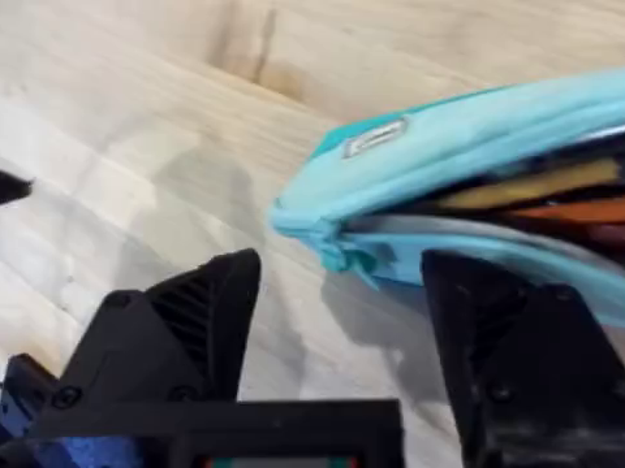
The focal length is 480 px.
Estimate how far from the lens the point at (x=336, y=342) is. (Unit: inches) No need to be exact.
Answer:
11
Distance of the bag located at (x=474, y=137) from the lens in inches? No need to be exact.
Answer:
7
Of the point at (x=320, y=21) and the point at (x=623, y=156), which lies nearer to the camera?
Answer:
point at (x=623, y=156)
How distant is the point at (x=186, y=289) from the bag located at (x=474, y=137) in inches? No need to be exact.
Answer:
5
